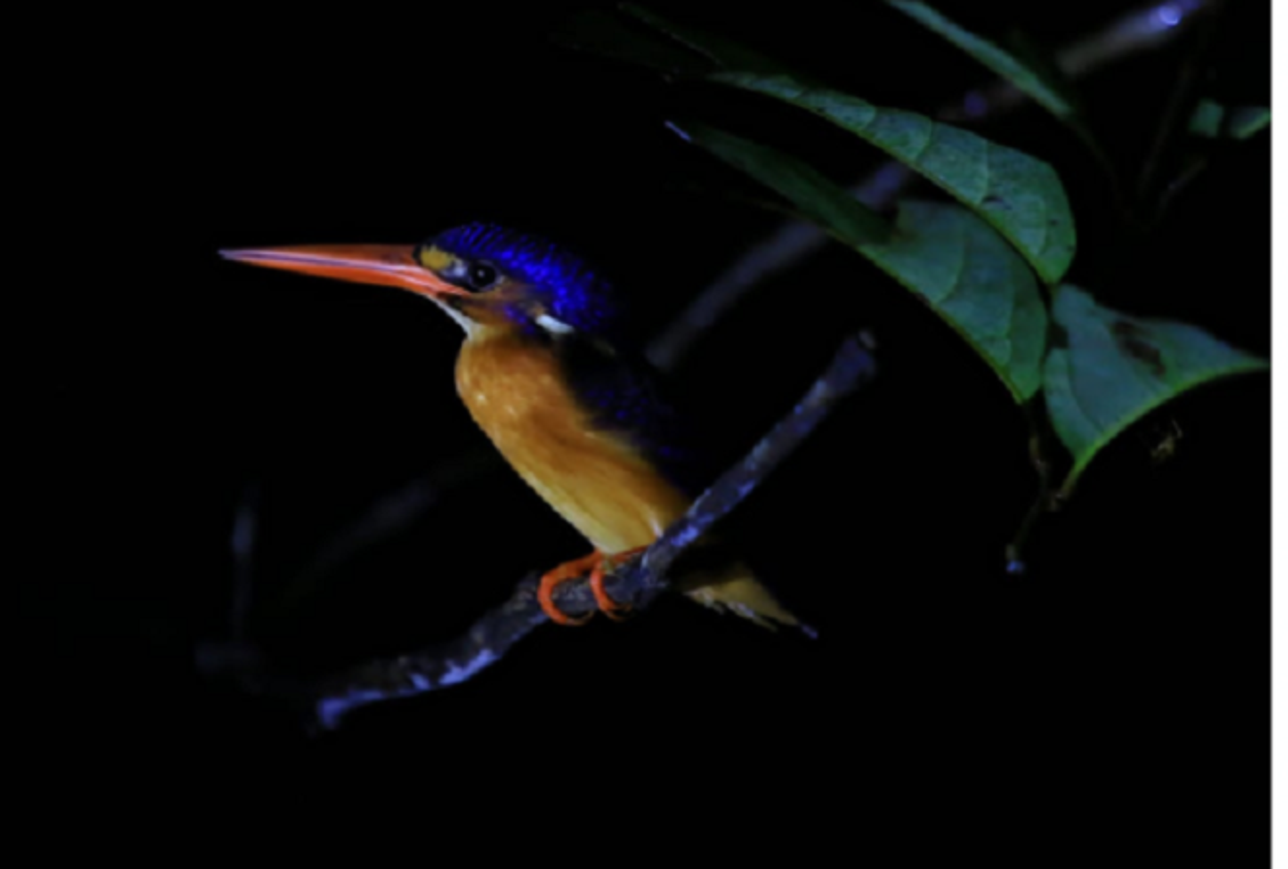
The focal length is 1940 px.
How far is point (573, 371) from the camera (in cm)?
32.6
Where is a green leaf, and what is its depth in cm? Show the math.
Pixel: (920, 257)
Edges: (672, 125), (1044, 338)
Size in pixels = √((1044 - 672)² + (338 - 125)²) = 429 px
True size ≈ 6.2 cm
Distance = focal length · true size / size in pixels = 1940 · 6.2 / 429 = 28.0 cm
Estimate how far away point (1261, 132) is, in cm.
32.7
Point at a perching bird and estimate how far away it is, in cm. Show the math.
Pixel: (553, 394)
Edges: (418, 247), (763, 623)
Size in pixels = √((763 - 418)² + (623 - 247)²) = 510 px
True size ≈ 8.6 cm
Distance = focal length · true size / size in pixels = 1940 · 8.6 / 510 = 32.7 cm
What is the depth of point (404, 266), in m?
0.321
